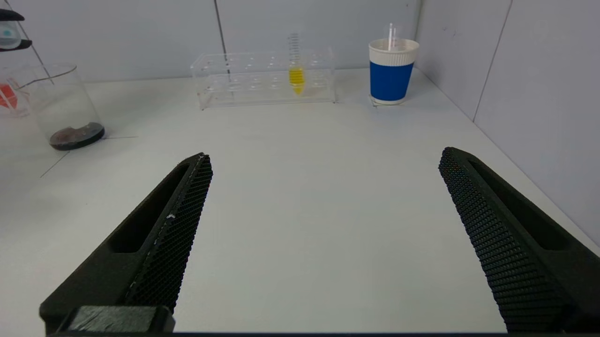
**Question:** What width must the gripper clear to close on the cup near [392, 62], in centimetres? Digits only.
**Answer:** 6.3

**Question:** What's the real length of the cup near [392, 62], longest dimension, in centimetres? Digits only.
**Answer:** 9.1

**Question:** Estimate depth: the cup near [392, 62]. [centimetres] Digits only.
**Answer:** 46.0

